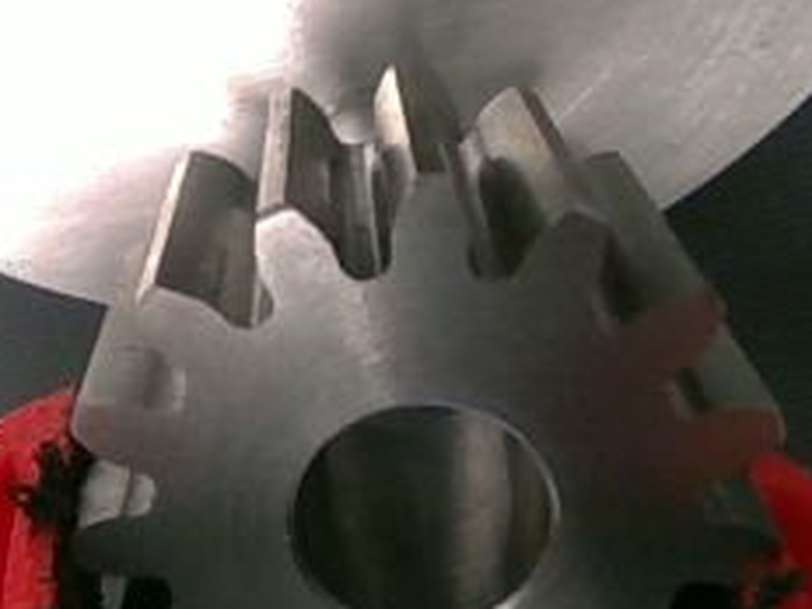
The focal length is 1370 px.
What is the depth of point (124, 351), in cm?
8.2
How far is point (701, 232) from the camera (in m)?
0.134
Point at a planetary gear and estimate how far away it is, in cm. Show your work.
Pixel: (449, 439)
Edges: (123, 300), (728, 584)
Size in the image = sqrt((728 - 123)^2 + (584 - 300)^2) = 668 px
Physical size ≈ 3.9 cm
Depth = focal length * physical size / size in the image = 1370 * 3.9 / 668 = 8.0 cm
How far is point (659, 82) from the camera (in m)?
0.123
